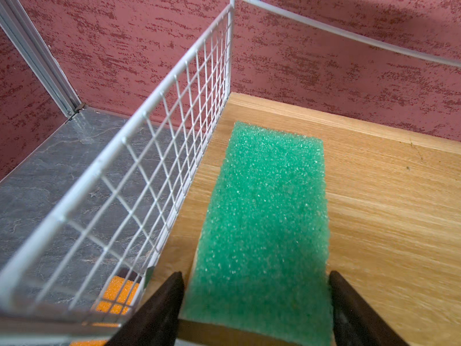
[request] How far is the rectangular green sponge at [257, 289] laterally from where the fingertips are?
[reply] 0.2 cm right.
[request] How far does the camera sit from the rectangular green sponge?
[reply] 8.2 cm.
